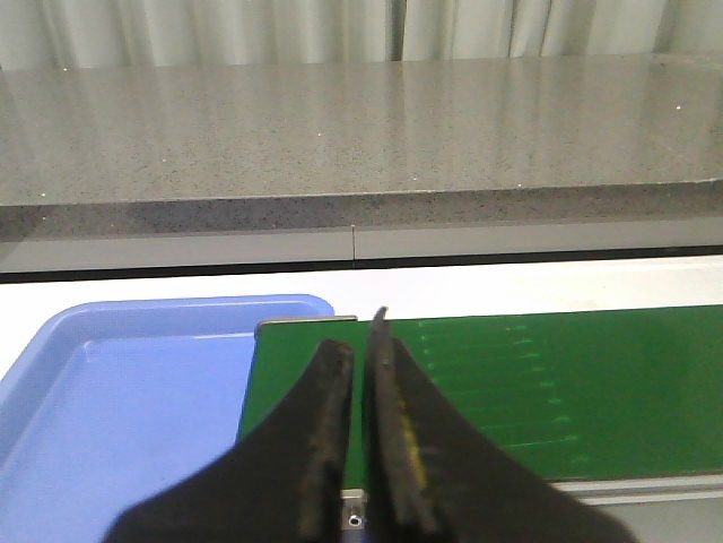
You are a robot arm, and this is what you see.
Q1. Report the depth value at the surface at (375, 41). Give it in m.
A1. Roughly 1.10 m

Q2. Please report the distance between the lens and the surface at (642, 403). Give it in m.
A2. Roughly 0.36 m

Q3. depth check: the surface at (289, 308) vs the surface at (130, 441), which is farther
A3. The surface at (289, 308)

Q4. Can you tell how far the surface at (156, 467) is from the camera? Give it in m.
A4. Roughly 0.40 m

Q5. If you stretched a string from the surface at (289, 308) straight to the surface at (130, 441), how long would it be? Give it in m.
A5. Roughly 0.17 m

